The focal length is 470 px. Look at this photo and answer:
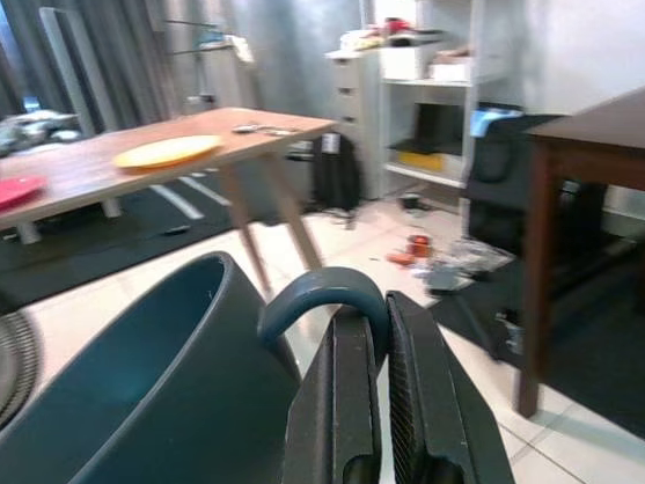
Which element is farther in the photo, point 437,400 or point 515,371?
point 515,371

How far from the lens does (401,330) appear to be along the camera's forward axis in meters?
0.089

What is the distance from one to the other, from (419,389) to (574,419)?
115.8cm

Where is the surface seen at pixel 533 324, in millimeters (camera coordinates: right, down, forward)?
(415, 163, 919)

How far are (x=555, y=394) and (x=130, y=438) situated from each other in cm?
121.5

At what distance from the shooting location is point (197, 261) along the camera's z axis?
0.159 metres

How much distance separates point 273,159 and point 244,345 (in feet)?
3.153

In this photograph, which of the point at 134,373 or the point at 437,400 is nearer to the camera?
the point at 437,400

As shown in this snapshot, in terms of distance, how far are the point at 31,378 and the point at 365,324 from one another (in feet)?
3.218

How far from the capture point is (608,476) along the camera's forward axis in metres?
0.899

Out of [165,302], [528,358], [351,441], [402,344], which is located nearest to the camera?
[351,441]

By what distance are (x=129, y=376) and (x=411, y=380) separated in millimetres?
138

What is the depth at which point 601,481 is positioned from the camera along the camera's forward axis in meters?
0.893

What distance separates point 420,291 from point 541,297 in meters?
0.686

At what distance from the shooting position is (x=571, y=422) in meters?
1.025

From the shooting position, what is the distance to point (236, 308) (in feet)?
0.368

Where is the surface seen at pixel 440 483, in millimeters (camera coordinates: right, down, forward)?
(16, 33, 63)

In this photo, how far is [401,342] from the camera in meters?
0.086

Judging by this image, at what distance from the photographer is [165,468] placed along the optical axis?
0.089m

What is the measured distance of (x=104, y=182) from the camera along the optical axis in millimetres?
830

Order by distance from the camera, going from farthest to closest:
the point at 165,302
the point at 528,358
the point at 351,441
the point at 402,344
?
the point at 528,358 → the point at 165,302 → the point at 402,344 → the point at 351,441

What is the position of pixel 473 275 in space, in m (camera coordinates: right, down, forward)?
(0.514, 0.113, 1.600)

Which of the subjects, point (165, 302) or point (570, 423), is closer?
point (165, 302)
